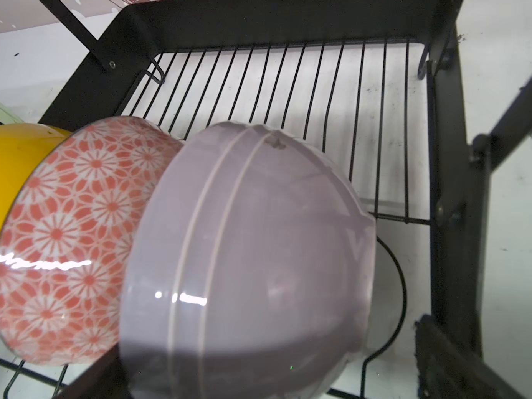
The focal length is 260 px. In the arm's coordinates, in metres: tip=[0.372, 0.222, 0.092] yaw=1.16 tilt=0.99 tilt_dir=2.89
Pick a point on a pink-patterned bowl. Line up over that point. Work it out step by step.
Pink-patterned bowl: pixel (68, 230)
Going straight down, the gripper lands at: (315, 329)
Error right in the image ≈ -0.068 m
Error up in the image ≈ 0.028 m
Image right, in the arm's axes = (cos(yaw), sin(yaw)) = (cos(1.16), sin(1.16)) = (0.399, 0.917)
Image up, in the arm's axes = (-sin(yaw), cos(yaw)) = (-0.917, 0.399)
Move = error right × image right + error up × image up = -0.068 × (0.399, 0.917) + 0.028 × (-0.917, 0.399) = (-0.053, -0.051) m
New position = tip + move = (0.372, 0.222) + (-0.053, -0.051) = (0.319, 0.171) m
Distance to move = √((-0.053)² + (-0.051)²) = 0.074 m
Lined up already (within 0.02 m)? 0.074 ≥ 0.02, so no
